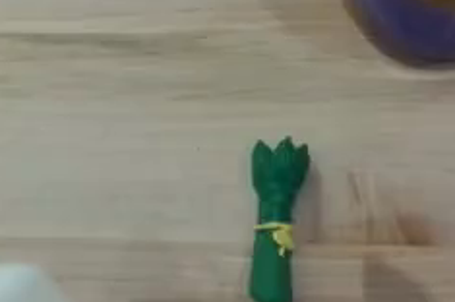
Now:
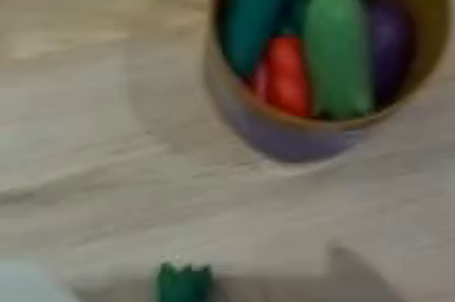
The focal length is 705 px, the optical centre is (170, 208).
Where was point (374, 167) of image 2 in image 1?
out of view
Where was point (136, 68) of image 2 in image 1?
out of view
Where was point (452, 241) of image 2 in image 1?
out of view
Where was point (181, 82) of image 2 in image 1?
out of view
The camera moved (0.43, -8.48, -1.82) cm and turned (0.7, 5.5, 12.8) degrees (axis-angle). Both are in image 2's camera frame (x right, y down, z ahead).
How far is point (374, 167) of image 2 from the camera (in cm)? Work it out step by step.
Same point in image 1: out of view, so can't triangulate
Depth ~ 49.9 cm
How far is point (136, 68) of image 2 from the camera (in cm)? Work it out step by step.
Same point in image 1: out of view, so can't triangulate
Depth ~ 52.5 cm
